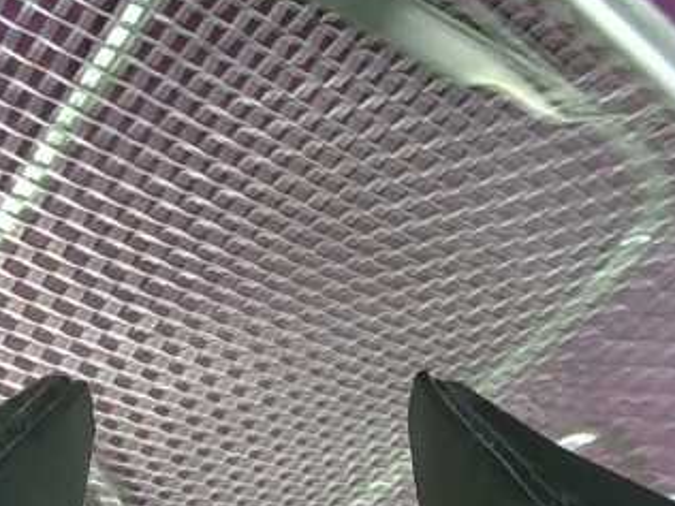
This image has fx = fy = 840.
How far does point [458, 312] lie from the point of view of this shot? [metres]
around 0.235 metres
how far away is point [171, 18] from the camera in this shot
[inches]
around 6.3 inches
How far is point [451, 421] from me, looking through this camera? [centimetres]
around 10.8 centimetres
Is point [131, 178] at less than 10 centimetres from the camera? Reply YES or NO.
NO
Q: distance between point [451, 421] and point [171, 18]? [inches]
around 3.8 inches
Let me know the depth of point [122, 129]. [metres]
around 0.172 metres
